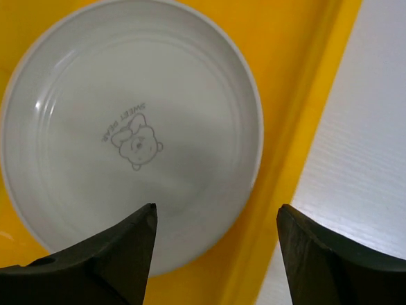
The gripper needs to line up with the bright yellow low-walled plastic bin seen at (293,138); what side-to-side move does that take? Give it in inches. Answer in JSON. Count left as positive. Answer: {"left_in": -1.9}
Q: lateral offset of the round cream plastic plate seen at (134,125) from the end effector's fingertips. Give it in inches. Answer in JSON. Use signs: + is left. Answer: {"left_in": 2.7}
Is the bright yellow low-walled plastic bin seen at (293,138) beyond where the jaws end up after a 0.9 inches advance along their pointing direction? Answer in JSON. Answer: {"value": true}
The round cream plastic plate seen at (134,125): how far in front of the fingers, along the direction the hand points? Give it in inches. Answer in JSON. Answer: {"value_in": 3.7}
